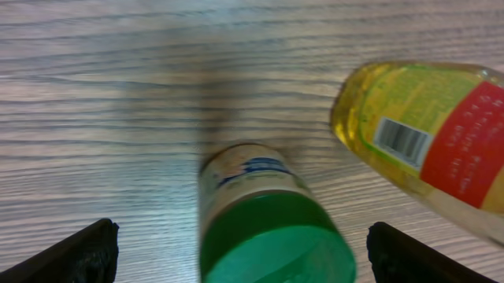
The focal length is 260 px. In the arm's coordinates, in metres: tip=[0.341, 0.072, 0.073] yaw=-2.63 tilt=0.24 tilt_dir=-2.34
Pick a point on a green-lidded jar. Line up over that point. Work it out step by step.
Green-lidded jar: pixel (273, 242)
Where the gripper would land: (249, 233)
Gap right in the picture: about 0.008 m
Gap up in the picture: about -0.001 m
Picture right, in the arm's axes = (cos(yaw), sin(yaw)) = (cos(-2.63), sin(-2.63)) = (-0.872, -0.490)
Picture up, in the arm's axes = (-sin(yaw), cos(yaw)) = (0.490, -0.872)
Move = gap right * picture right + gap up * picture up = 0.008 * (-0.872, -0.490) + (-0.001) * (0.490, -0.872) = (-0.007, -0.003) m
New position = tip + move = (0.341, 0.072) + (-0.007, -0.003) = (0.334, 0.069) m
Length of the move = sqrt((-0.007)^2 + (-0.003)^2) = 0.008 m
Lined up before moving (within 0.02 m)? 0.008 < 0.02, so yes
